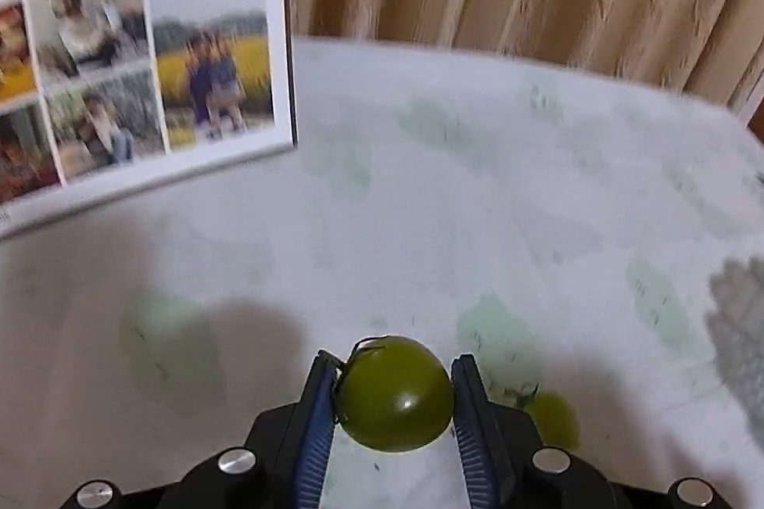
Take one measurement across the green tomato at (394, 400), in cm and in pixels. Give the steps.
Physical size ≈ 3.2 cm
Edges: (394, 335), (394, 453)
Apparent size = 453 - 335 = 118 px
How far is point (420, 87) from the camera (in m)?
0.366
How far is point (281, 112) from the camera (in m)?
0.279
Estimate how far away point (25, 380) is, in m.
0.163
